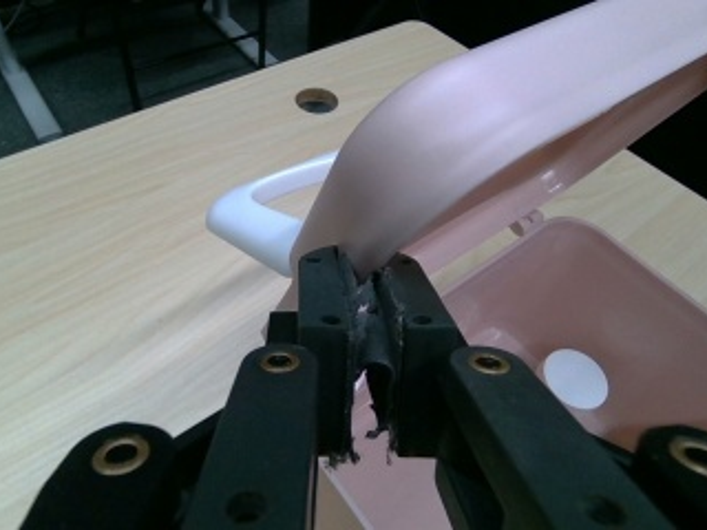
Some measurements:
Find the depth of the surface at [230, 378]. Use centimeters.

34 cm

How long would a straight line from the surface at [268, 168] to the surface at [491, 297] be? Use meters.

0.25 m

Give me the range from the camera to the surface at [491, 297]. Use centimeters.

34 cm

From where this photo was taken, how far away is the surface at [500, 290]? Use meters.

0.34 m

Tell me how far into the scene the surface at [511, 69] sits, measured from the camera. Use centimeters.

9 cm

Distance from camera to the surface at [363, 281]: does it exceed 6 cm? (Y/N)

Y

